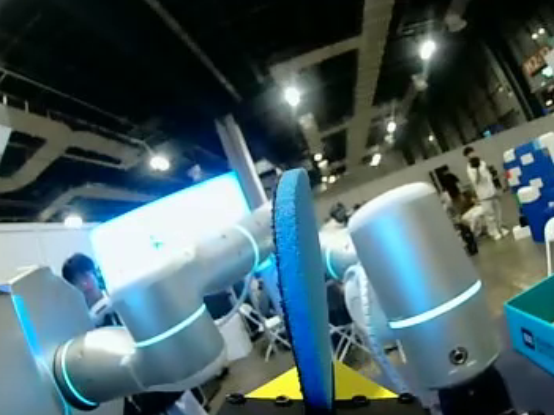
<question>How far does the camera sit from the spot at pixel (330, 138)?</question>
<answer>6.96 metres.</answer>
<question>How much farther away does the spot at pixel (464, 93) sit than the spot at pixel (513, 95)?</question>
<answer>1.17 metres.</answer>
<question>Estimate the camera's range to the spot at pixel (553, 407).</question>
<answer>0.38 metres.</answer>
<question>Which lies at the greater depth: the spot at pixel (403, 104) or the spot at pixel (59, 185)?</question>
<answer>The spot at pixel (403, 104).</answer>
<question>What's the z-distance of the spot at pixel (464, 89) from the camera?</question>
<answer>6.55 metres.</answer>
